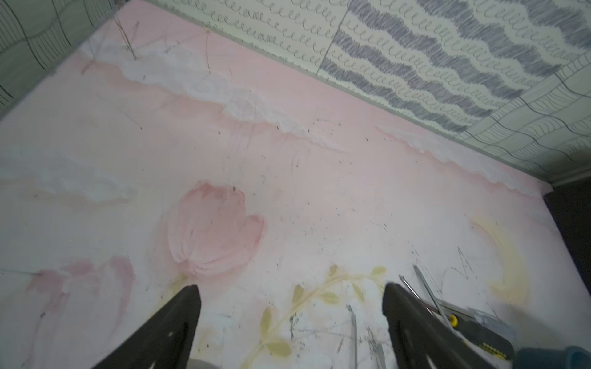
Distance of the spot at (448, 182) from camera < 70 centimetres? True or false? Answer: true
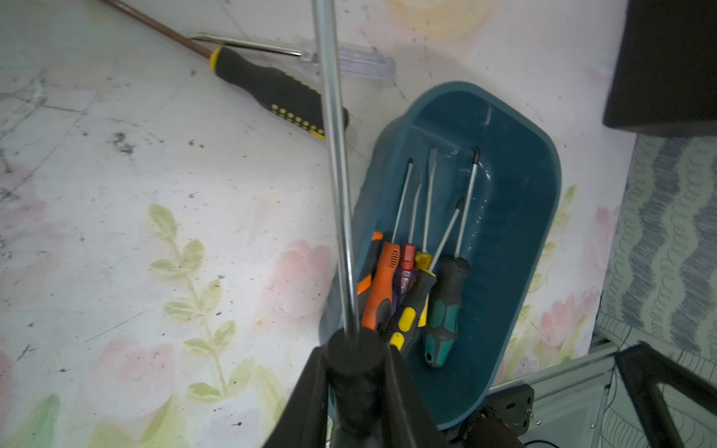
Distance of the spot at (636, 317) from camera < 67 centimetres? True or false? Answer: true
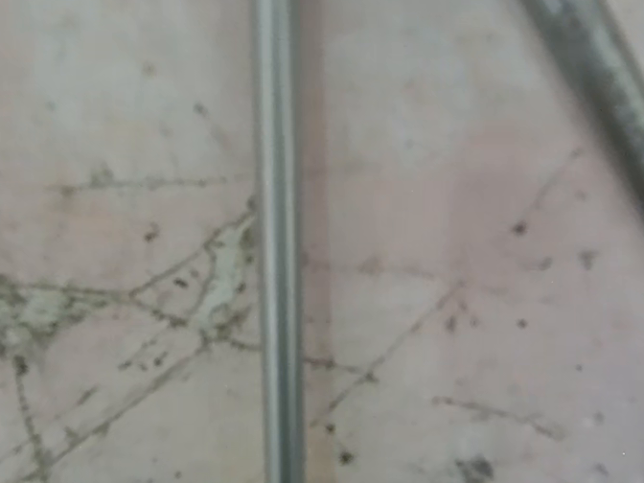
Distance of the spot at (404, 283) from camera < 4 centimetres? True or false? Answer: false
